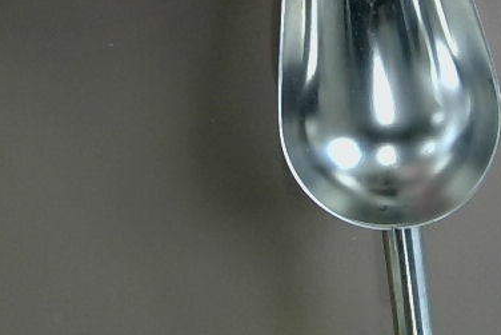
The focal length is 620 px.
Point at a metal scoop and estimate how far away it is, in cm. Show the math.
Position in the image: (391, 104)
Opposite edges: (285, 153), (493, 153)
Size in the image = 493 - 285 = 208 px
Real size ~ 9.1 cm
Distance from the camera = focal length * real size / size in the image = 620 * 9.1 / 208 = 27.1 cm
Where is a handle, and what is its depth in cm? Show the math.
Position in the image: (403, 242)
Opposite edges: (394, 322), (429, 318)
Size in the image = sqrt((429 - 394)**2 + (322 - 318)**2) = 35 px
Real size ~ 1.6 cm
Distance from the camera = focal length * real size / size in the image = 620 * 1.6 / 35 = 28.3 cm
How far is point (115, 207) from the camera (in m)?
0.320
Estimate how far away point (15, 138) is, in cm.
30.8
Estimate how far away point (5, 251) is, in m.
0.325
